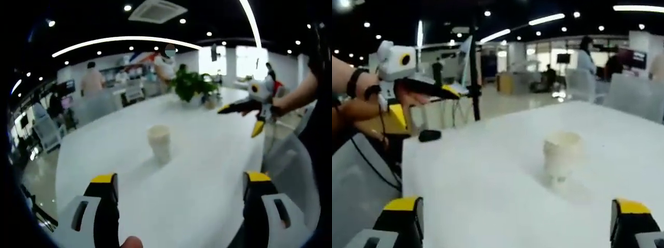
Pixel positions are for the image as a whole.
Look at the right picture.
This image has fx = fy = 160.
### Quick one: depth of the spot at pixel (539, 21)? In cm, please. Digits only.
415.2

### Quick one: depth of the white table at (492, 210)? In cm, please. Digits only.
27.2

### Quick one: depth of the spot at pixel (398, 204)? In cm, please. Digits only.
8.5

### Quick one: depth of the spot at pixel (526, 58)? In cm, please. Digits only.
586.1

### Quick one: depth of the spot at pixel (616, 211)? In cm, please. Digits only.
7.2

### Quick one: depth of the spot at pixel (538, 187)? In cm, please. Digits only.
32.6

